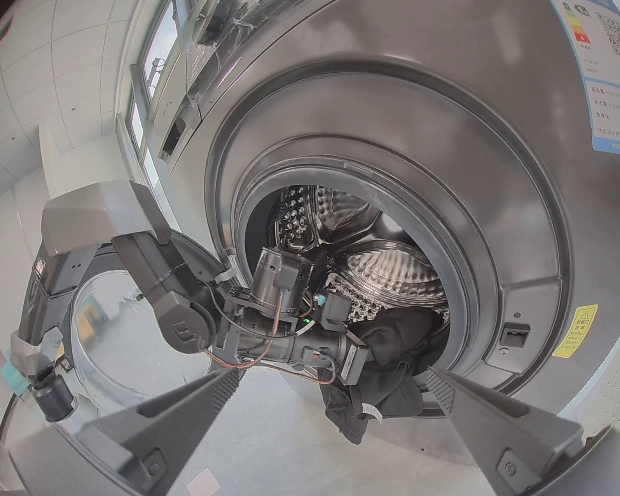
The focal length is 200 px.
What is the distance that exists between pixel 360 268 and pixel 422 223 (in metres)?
0.438

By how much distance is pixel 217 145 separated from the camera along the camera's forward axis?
211mm

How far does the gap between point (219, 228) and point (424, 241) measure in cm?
29.4

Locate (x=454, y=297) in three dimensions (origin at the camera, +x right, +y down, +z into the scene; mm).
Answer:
(108, 36, 125)

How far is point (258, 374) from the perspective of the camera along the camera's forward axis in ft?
2.319

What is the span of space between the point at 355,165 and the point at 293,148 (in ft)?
0.197

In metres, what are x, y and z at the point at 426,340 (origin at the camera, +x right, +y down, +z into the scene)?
(0.157, 0.124, 0.228)

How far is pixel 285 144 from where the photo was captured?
0.166m

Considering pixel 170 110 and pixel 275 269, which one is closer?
pixel 275 269

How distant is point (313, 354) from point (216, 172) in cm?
24.7

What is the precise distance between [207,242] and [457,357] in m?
0.412

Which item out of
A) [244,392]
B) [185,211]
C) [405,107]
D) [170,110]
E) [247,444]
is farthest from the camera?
[244,392]

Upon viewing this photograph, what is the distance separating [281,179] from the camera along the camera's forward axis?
17.9 centimetres

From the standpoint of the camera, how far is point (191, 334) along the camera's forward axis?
16.5 cm

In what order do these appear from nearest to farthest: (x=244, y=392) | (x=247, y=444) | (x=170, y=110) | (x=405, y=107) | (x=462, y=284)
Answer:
(x=405, y=107), (x=462, y=284), (x=170, y=110), (x=247, y=444), (x=244, y=392)

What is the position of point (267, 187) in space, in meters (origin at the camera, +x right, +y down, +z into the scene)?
(-0.042, -0.060, 0.196)

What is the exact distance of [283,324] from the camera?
0.194 metres

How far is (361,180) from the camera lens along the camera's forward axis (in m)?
0.133

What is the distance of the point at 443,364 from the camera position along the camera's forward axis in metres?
0.157

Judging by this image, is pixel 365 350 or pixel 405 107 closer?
pixel 405 107

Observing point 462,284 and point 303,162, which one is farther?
point 303,162

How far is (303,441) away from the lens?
1.360 ft

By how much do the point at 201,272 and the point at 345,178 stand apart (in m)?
0.279
